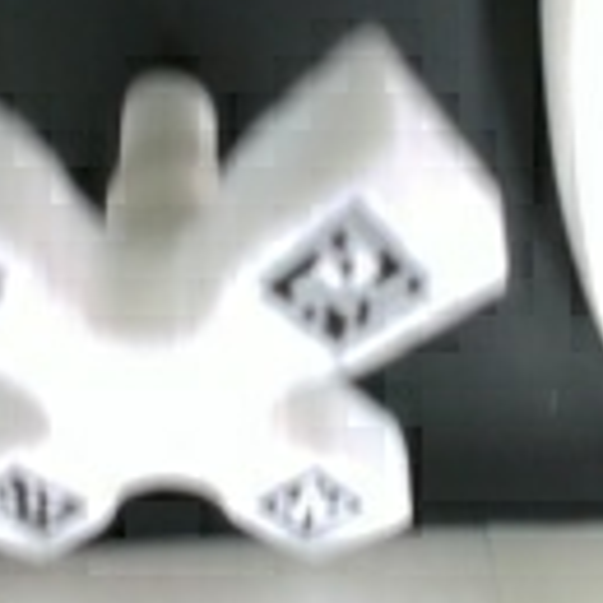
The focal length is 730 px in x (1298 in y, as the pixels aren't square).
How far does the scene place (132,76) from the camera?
15.7 centimetres

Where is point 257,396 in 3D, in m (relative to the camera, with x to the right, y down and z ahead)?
(-0.008, 0.010, 0.131)

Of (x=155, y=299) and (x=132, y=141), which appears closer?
(x=155, y=299)

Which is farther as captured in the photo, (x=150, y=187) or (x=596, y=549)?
(x=596, y=549)

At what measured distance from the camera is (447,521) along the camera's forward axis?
0.20 metres

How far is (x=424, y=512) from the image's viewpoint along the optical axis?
0.20m

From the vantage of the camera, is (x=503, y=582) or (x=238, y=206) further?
(x=503, y=582)

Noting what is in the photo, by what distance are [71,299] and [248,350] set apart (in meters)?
0.03

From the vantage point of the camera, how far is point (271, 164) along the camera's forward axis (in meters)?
0.10

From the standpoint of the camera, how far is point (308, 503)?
16.6 cm

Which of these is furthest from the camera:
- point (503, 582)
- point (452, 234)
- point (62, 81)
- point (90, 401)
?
point (503, 582)

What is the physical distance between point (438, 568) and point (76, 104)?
0.364 feet

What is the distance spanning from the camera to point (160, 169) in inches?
5.37

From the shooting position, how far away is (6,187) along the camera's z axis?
0.10 meters

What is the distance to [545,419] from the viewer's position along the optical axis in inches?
7.46

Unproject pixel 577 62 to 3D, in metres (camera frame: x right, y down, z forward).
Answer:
(0.052, -0.025, 0.141)

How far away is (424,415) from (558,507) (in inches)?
1.65

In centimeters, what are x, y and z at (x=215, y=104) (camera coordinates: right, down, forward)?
(-1.9, -2.4, 16.0)

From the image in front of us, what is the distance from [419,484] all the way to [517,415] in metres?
0.03

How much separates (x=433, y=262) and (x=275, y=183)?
24 millimetres

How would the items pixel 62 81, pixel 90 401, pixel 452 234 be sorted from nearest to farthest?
1. pixel 452 234
2. pixel 90 401
3. pixel 62 81

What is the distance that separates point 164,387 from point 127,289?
0.01 m

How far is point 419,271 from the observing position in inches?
4.25
